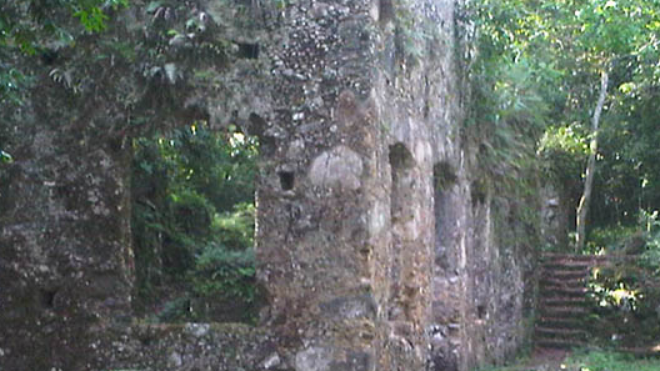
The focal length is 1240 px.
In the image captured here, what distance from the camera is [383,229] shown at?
39.9 feet

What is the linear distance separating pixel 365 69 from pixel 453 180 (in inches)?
156

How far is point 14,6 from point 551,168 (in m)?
14.8

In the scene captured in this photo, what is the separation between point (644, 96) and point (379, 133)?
1473 cm

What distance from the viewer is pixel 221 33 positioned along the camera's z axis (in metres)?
12.2

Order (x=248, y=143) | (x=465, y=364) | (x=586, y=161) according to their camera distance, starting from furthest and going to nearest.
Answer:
(x=586, y=161)
(x=248, y=143)
(x=465, y=364)

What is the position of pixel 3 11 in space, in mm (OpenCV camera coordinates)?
(-2441, -1299, 9788)

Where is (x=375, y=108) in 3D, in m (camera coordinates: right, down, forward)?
(0.44, -0.73, 11.80)

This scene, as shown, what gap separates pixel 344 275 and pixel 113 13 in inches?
136

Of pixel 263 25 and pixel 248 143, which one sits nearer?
pixel 263 25

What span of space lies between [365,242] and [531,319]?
26.6 ft

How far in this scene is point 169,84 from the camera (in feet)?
40.4

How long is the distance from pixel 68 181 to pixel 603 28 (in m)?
9.81

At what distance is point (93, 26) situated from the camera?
9.50 m

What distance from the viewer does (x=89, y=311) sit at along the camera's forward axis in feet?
40.9

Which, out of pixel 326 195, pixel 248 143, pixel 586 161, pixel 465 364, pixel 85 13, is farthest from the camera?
pixel 586 161

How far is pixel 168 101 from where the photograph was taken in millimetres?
12437

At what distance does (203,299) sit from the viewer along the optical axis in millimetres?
17274

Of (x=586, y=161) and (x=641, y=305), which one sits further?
(x=586, y=161)

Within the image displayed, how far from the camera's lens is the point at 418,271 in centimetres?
1322

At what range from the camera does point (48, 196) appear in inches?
499

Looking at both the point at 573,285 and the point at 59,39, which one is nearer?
the point at 59,39

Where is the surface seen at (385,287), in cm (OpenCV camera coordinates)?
(55, 101, 1219)
